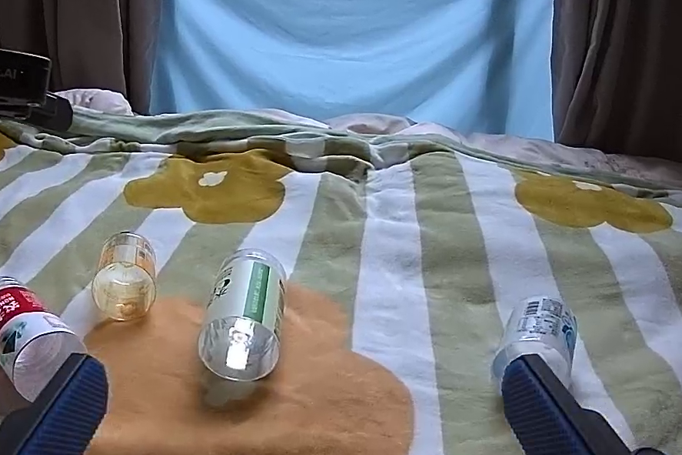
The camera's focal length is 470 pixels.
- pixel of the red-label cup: <24, 336>
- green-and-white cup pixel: <245, 316>
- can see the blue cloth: YES.
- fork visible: NO.
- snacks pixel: Not found.
